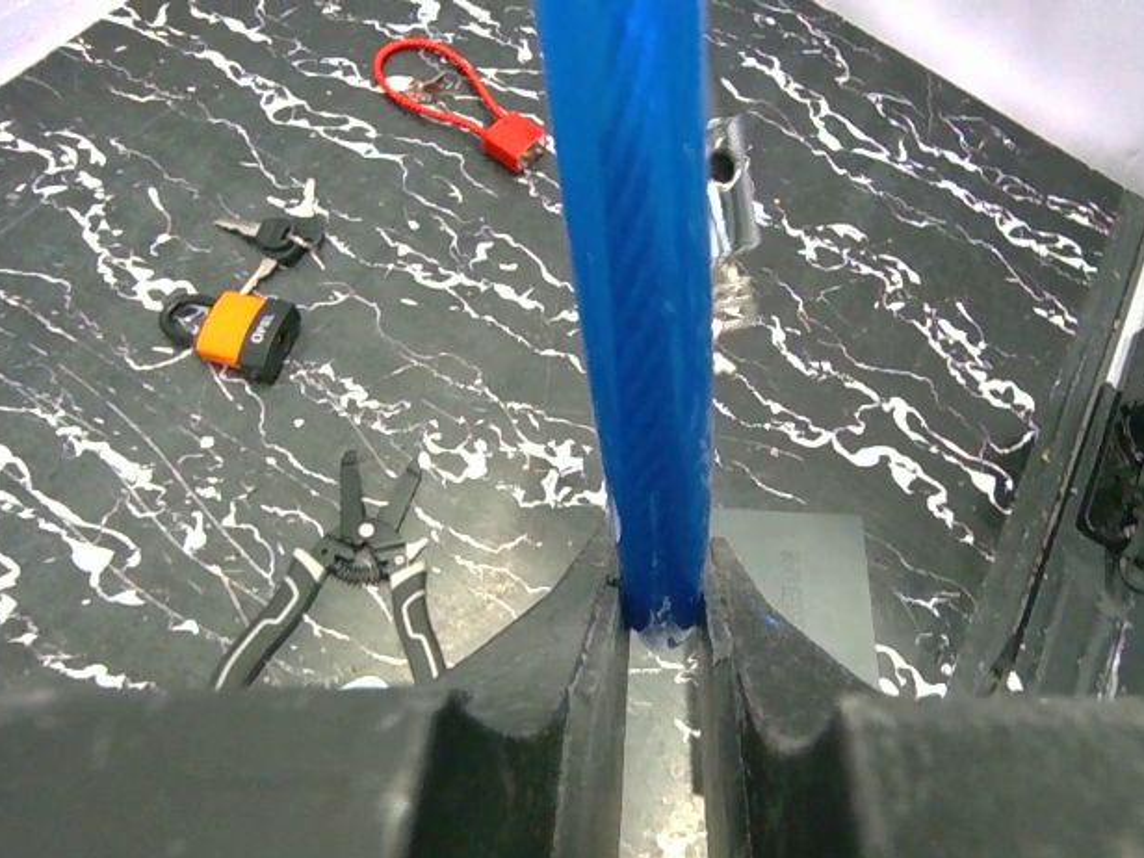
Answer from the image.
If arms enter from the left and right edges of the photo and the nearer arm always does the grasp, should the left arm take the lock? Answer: yes
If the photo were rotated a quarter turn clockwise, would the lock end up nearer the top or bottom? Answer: top
